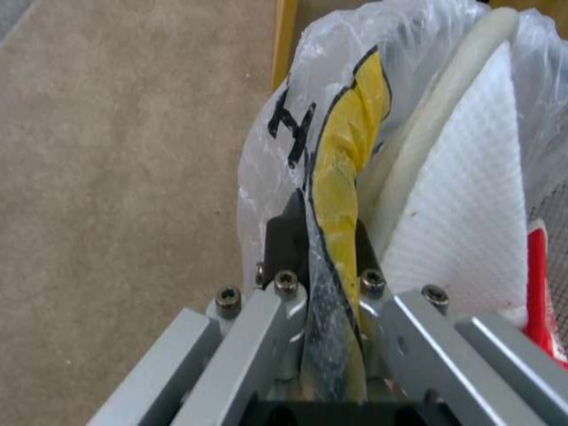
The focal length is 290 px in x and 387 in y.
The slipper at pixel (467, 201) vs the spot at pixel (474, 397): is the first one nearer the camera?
Nope.

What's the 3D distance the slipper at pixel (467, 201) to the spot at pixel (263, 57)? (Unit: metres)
0.657 metres.

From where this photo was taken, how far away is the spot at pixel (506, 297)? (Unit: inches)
5.5 inches.

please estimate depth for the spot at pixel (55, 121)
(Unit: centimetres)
51.5 centimetres.

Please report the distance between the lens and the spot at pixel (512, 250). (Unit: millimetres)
134 millimetres.

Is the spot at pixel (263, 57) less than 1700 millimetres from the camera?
Yep.

